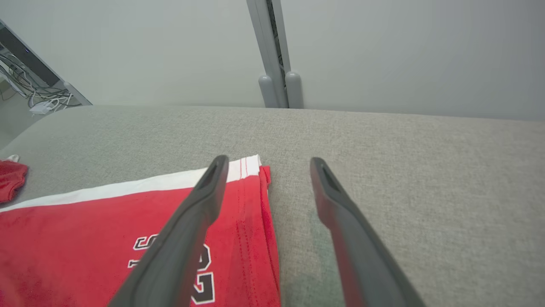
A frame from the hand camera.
* **the spot at (154, 139)/the spot at (500, 242) farther from lens:** The spot at (154, 139)
* **distance camera to the spot at (205, 52):** 53.5 cm
* **farther target (the spot at (325, 98), the spot at (500, 143)):** The spot at (325, 98)
* **Distance (the spot at (405, 34), the spot at (325, 98)):** 22.0 cm
* **range to the spot at (142, 25):** 52.9 cm
